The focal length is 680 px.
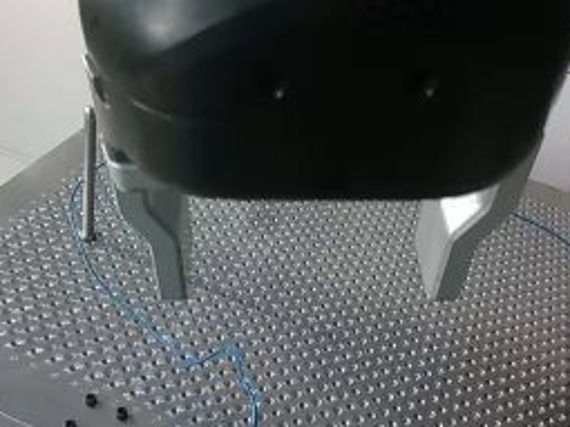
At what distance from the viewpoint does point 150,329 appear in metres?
0.65

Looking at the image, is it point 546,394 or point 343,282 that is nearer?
point 546,394

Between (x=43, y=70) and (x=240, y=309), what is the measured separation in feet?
4.46

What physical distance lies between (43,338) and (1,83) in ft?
4.85

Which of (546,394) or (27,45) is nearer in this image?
(546,394)

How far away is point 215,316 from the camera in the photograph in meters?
0.68

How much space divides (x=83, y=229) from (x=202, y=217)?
0.14 m

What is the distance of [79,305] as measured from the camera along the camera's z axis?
2.149ft

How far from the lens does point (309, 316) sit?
70.9cm

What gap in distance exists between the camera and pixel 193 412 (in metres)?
0.58

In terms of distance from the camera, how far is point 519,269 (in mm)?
856

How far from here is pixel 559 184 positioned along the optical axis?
152.3cm

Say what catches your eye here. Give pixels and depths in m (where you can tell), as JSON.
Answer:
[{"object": "upright post", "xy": [90, 173], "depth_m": 0.692}, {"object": "thin blue cable", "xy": [168, 345]}]

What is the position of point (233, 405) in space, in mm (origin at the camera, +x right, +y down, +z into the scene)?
(-45, 170, 592)

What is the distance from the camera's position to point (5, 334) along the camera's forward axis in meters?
0.61

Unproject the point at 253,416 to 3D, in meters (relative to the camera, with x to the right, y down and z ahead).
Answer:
(-0.027, 0.178, 0.584)

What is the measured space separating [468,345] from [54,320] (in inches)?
16.66

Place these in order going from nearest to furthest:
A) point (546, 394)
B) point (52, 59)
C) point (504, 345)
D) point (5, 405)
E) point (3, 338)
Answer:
point (5, 405) → point (3, 338) → point (546, 394) → point (504, 345) → point (52, 59)
